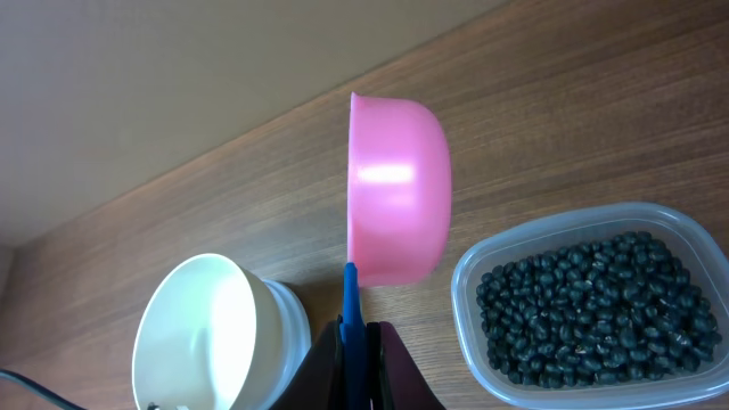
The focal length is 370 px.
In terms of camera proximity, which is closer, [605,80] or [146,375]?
[605,80]

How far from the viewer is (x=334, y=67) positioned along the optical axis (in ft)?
1.618

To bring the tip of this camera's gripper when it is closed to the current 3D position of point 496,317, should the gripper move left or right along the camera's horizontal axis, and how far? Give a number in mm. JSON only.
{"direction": "right", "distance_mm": 103}

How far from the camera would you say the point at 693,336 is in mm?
216

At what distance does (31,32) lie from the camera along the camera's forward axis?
399mm

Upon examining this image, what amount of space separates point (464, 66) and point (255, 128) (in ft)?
1.068

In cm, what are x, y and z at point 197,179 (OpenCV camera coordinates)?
(-27.0, -4.1, 60.9)

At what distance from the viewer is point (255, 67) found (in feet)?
1.572

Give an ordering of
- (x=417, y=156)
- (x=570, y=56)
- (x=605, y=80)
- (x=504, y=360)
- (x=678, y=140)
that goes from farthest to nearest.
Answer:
1. (x=570, y=56)
2. (x=605, y=80)
3. (x=678, y=140)
4. (x=504, y=360)
5. (x=417, y=156)

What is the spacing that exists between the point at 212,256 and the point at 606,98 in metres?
0.407

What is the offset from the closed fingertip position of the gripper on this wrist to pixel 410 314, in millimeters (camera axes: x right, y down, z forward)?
(49, 73, 265)

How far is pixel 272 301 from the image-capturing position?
0.363 m

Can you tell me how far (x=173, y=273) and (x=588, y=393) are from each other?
380 millimetres

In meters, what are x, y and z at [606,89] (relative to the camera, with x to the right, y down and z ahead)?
(0.230, -0.107, 0.342)

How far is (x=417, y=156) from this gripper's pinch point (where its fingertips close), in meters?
0.054

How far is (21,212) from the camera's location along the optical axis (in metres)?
0.738

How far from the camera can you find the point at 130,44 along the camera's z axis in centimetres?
42.7

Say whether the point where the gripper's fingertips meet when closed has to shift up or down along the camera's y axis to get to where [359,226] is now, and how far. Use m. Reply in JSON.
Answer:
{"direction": "up", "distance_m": 0.029}

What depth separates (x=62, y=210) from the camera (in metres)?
0.746

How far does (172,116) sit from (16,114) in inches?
7.87

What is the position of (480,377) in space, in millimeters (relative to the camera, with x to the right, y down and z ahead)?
(80, 116, 247)

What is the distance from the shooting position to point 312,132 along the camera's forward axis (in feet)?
1.687

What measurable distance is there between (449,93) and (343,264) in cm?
23.0

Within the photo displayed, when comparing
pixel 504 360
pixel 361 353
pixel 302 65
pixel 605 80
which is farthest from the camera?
pixel 302 65

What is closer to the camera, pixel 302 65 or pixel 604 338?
pixel 604 338

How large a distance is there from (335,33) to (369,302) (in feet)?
1.040

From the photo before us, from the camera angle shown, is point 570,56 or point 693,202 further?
point 570,56
